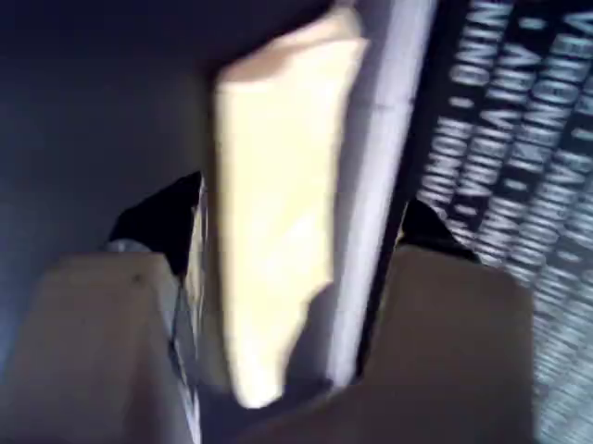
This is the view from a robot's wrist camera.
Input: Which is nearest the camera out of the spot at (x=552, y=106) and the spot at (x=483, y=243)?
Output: the spot at (x=552, y=106)
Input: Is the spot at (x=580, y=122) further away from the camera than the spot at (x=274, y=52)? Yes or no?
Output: yes
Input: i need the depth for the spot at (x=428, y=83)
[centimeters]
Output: 54 centimetres
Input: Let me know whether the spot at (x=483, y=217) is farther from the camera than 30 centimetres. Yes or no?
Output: yes
